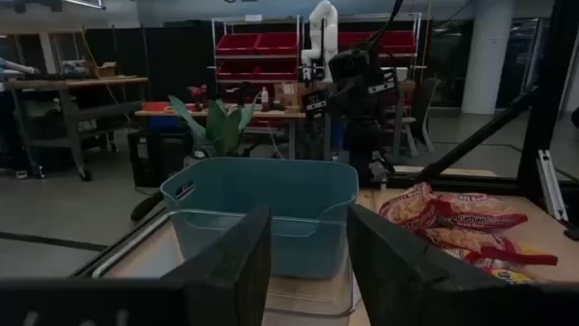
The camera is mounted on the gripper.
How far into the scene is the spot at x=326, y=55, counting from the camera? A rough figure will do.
The camera is 249 cm from the spot at x=326, y=55.
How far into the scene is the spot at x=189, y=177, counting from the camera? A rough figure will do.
The camera is 50 cm from the spot at x=189, y=177.
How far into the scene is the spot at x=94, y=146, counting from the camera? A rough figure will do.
The camera is 359 cm from the spot at x=94, y=146.
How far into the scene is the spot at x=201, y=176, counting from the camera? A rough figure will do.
The camera is 53 cm from the spot at x=201, y=176.
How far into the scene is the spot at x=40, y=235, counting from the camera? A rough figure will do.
The camera is 201 cm from the spot at x=40, y=235.
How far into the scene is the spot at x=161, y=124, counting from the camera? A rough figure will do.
The camera is 287 cm from the spot at x=161, y=124.
